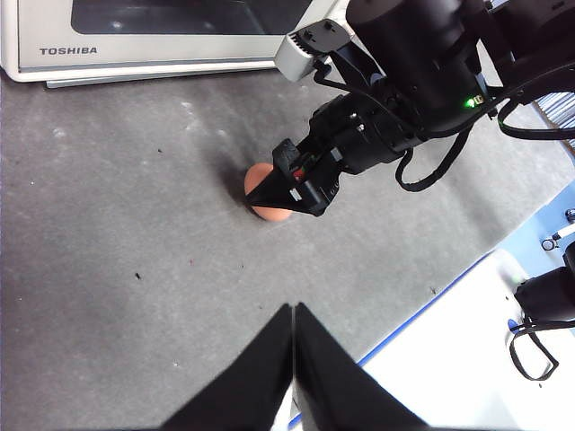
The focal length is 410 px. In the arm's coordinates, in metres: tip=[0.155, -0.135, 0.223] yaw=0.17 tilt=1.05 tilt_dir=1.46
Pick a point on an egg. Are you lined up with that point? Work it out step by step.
Egg: at (259, 175)
Spot straight below the gripper: (160, 424)
Offset right in the image ≈ 0.043 m
Offset up in the image ≈ 0.202 m
Image right, in the arm's axes = (cos(yaw), sin(yaw)) = (cos(0.17), sin(0.17)) = (0.986, 0.169)
Image up, in the arm's axes = (-sin(yaw), cos(yaw)) = (-0.169, 0.986)
Move = offset right × image right + offset up × image up = 0.043 × (0.986, 0.169) + 0.202 × (-0.169, 0.986) = (0.008, 0.206) m
Target = tip + move = (0.155, -0.135) + (0.008, 0.206) = (0.163, 0.071) m
Distance to move = √(0.008² + 0.206²) = 0.206 m
Lined up (within 0.02 m)? 0.206 ≥ 0.02, so no
